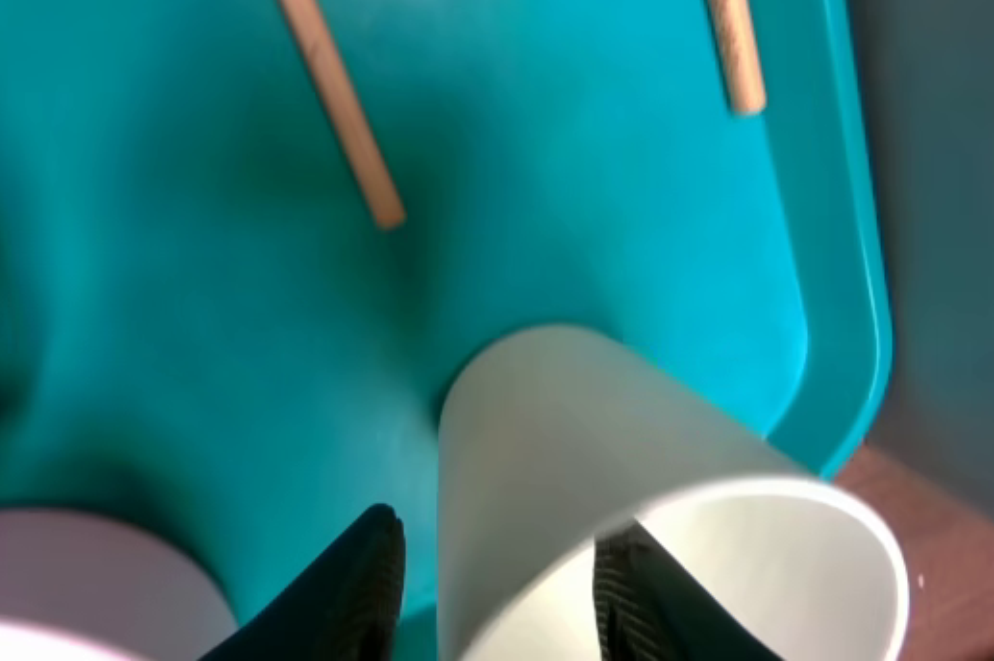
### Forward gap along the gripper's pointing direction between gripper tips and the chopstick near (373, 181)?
2.6 inches

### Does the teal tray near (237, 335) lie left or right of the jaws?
left

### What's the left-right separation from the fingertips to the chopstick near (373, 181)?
left: 1.1 inches

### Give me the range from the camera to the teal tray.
5.8 inches

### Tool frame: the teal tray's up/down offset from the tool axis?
up: 0.1 inches

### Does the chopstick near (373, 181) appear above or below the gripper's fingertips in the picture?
above

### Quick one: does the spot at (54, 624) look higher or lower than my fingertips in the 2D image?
lower

